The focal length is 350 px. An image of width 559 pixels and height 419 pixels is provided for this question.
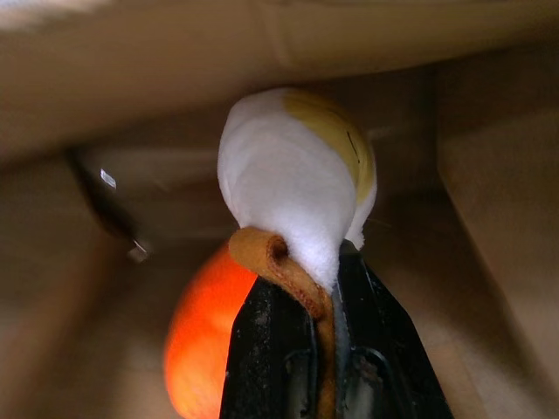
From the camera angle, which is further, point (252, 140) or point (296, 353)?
point (252, 140)

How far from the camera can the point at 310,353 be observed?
0.203 feet

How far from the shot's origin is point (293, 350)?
0.062m

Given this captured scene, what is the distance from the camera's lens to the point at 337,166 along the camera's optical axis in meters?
0.086

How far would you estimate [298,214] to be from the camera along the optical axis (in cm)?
7.3

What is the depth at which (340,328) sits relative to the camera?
65 mm

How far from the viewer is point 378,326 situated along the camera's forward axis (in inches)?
2.53

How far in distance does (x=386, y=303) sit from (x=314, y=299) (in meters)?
0.015

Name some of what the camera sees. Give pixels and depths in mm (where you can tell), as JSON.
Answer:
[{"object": "held toy", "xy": [203, 340]}, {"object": "white-yellow plush toy", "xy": [284, 180], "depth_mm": 79}]

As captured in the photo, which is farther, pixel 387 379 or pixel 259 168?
pixel 259 168

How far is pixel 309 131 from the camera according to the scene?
0.298ft

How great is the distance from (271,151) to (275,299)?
37 millimetres

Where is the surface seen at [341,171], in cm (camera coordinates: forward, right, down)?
(8.5, 1.6, -0.9)

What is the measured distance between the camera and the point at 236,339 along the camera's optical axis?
0.063 metres

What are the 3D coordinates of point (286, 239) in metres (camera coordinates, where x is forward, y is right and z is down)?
(0.071, 0.002, 0.006)

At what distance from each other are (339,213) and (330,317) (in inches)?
0.91
